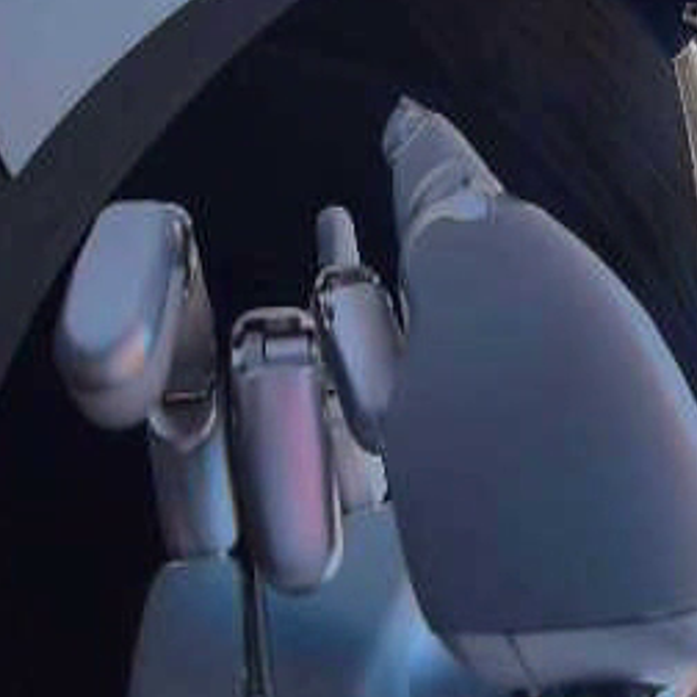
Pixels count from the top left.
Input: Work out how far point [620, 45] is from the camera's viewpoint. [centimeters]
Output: The depth is 134.9 centimeters.
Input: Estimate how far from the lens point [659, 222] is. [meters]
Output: Close to 1.102 meters.
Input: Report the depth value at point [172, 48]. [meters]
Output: Roughly 0.237 meters from the viewpoint.
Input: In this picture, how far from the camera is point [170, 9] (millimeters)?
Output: Looks like 203 millimeters.
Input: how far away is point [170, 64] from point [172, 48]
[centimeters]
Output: I'd say 1.3 centimeters.
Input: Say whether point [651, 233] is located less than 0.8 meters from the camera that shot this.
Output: no
